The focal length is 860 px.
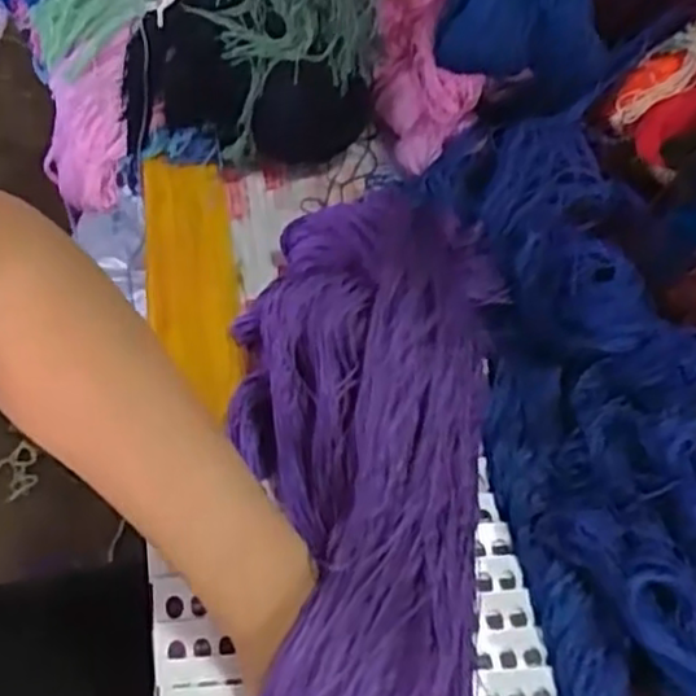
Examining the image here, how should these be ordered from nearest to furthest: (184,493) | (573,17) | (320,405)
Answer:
(184,493), (320,405), (573,17)

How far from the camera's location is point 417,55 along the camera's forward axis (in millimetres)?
666

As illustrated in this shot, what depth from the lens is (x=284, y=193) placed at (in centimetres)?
67.7

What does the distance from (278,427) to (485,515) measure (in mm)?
136

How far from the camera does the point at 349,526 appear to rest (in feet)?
1.496

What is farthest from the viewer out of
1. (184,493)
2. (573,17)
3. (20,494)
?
(20,494)

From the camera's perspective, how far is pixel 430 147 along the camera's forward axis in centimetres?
69.7

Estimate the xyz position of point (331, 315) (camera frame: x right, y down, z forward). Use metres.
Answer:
(-0.012, -0.021, 0.516)

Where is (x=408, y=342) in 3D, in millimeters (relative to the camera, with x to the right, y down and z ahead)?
(33, -5, 505)

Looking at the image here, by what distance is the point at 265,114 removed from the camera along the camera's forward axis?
2.093 ft

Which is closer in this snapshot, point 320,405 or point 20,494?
point 320,405

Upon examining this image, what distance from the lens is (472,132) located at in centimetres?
68.5

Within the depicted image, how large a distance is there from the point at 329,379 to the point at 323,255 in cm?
10.7

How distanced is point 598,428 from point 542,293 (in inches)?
4.36

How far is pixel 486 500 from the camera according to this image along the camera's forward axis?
0.547 metres

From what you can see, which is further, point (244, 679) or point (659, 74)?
point (659, 74)

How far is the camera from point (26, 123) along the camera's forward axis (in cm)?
174.2

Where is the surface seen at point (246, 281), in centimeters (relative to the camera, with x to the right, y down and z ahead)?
(-7.5, -4.9, 62.2)

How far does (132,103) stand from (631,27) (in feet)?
1.234

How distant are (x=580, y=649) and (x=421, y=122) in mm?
400

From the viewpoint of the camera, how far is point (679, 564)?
49.3 cm

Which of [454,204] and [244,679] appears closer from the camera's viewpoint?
[244,679]

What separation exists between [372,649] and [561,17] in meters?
0.418
